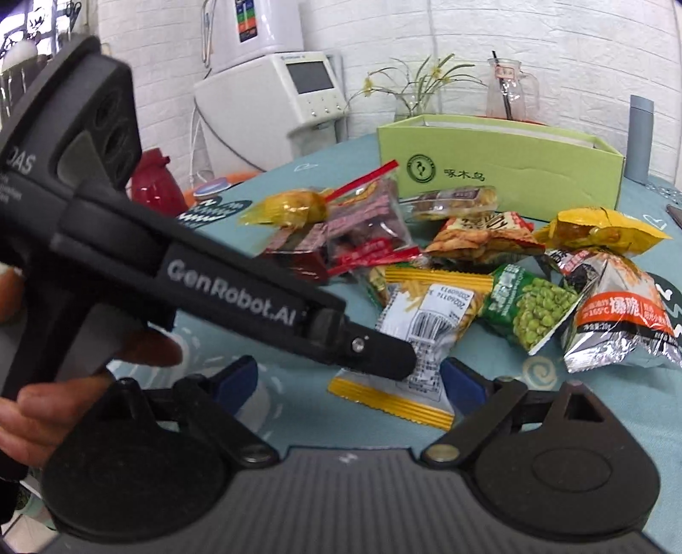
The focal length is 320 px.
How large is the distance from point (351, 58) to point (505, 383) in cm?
95.6

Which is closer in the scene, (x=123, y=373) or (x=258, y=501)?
(x=258, y=501)

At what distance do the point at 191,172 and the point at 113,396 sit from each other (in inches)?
45.57

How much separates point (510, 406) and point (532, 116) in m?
0.738

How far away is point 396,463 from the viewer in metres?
0.053

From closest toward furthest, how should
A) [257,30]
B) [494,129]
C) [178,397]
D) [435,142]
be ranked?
[178,397], [435,142], [494,129], [257,30]

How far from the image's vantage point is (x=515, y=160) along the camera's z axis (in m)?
0.280

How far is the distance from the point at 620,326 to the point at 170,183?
2.249ft

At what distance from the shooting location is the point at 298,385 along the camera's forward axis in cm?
15.5

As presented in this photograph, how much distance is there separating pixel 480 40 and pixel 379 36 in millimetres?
277

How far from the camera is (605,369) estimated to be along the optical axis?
0.420 ft

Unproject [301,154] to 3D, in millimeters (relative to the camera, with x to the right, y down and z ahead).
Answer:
(-134, -357, 814)

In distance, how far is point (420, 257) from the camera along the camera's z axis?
0.205 meters

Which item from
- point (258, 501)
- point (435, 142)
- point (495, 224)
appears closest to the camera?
point (258, 501)

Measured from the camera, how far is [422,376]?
13.9 centimetres

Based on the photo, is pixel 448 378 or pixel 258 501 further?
pixel 448 378

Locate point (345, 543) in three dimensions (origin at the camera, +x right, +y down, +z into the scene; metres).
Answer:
(-0.001, 0.037, 0.035)

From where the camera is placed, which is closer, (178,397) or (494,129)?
(178,397)

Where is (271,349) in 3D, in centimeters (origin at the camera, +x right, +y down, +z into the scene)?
(-4.6, 3.7, 18.0)

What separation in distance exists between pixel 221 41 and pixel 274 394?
995 mm

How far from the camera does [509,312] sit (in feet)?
0.520

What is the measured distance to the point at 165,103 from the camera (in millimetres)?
814

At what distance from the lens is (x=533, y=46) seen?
1.626 feet
